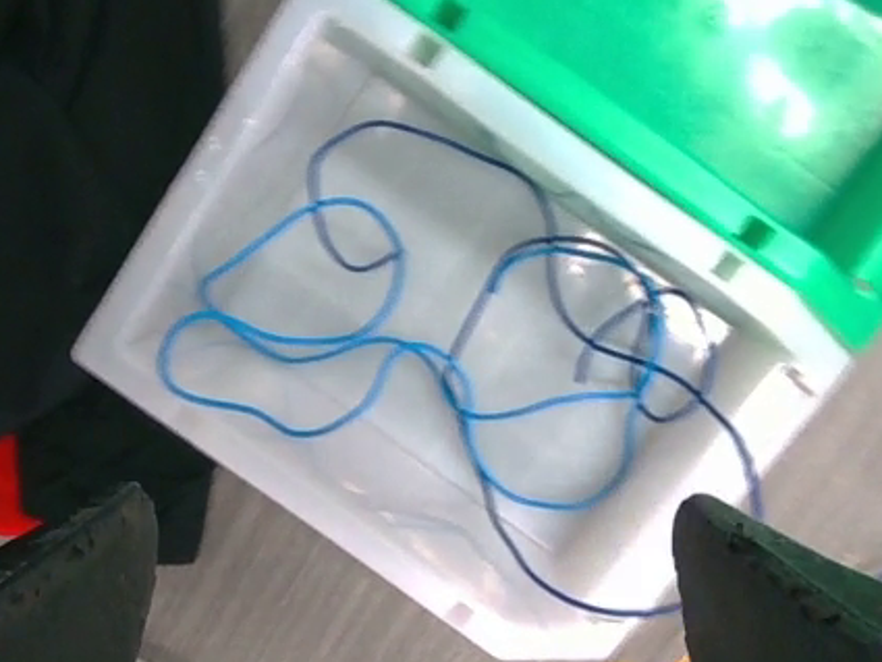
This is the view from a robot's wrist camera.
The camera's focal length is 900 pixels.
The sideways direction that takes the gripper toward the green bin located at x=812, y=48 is right.
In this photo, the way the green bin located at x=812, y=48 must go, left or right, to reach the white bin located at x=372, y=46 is left.
